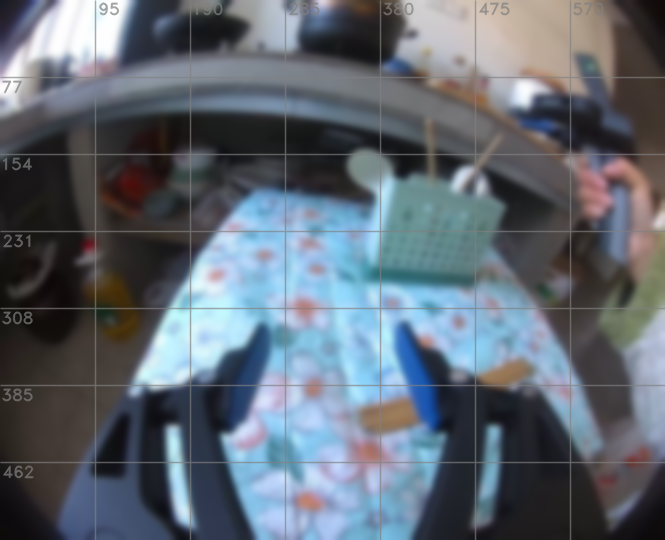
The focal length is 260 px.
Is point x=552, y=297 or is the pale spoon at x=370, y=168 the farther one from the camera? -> Point x=552, y=297
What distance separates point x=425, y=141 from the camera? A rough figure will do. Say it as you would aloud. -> Four hundred forty-three millimetres
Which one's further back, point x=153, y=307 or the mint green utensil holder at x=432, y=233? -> Point x=153, y=307
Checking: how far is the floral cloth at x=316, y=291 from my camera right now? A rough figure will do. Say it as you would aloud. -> Two hundred ninety-three millimetres
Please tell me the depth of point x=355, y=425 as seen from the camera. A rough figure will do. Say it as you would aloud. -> One hundred sixty-seven millimetres
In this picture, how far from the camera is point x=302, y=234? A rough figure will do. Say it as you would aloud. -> Three hundred eighty-four millimetres
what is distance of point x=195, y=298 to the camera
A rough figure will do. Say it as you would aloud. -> Two hundred thirty-nine millimetres
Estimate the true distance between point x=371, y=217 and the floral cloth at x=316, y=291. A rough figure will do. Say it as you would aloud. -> Two hundred fifty-six millimetres
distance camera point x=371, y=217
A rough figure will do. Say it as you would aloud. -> Four hundred ninety-six millimetres
